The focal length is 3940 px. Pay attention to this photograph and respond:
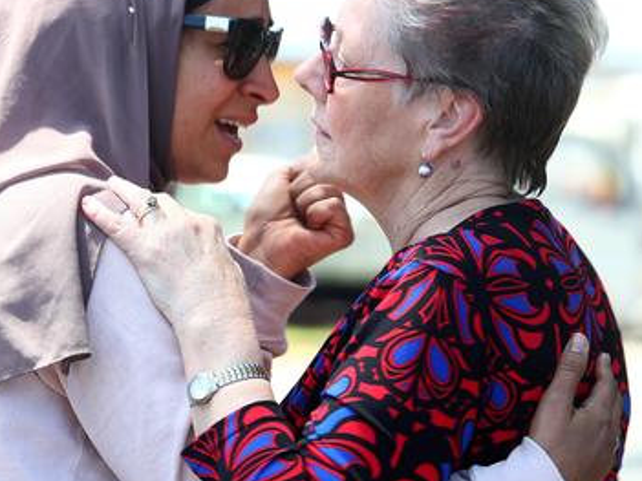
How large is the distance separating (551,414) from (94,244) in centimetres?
55

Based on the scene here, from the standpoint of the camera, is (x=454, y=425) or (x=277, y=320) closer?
(x=454, y=425)

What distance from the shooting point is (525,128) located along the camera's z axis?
4.51 m

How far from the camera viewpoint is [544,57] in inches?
174

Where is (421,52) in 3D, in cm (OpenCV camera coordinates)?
(11, -21, 445)

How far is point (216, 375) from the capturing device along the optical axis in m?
4.25

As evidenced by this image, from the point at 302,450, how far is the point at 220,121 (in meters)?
1.17

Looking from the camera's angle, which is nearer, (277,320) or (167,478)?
(167,478)

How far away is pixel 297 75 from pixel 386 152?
20cm

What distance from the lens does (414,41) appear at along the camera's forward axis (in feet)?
14.6

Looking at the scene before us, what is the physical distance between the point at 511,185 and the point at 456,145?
125 mm

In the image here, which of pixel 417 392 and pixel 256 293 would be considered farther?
pixel 256 293

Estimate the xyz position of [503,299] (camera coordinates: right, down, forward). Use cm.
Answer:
(20, 6, 432)

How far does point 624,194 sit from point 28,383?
87.7 ft

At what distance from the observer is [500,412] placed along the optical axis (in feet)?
14.2

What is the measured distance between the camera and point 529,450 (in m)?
4.32

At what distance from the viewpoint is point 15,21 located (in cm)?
473

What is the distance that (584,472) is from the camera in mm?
4390

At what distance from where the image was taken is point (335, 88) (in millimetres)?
4621

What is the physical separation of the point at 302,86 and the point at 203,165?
1.51ft

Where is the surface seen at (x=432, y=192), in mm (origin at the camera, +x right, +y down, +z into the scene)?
(130, -55, 4577)
